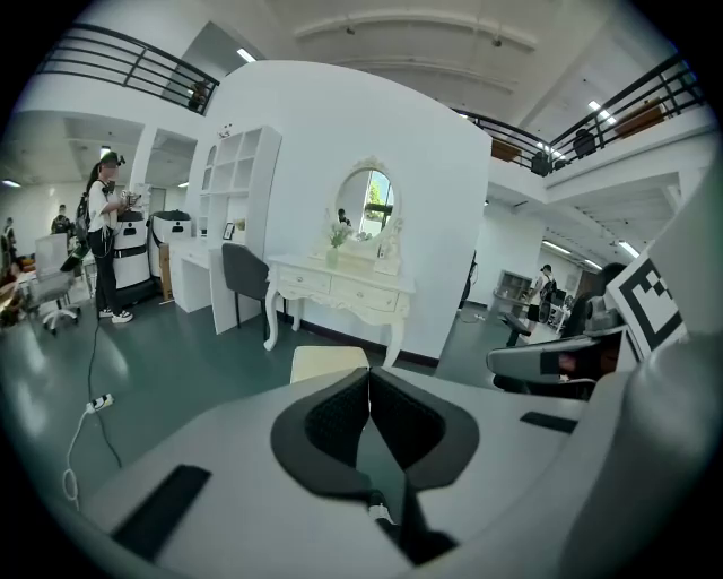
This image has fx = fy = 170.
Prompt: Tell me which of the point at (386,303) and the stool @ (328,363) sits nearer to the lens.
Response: The stool @ (328,363)

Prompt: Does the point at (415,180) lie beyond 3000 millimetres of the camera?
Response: Nope

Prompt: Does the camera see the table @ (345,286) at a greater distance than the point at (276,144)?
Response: Nope

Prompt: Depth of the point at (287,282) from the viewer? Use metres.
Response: 1.081 metres

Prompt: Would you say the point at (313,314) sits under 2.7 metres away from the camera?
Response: Yep

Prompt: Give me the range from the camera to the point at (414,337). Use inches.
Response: 56.0 inches

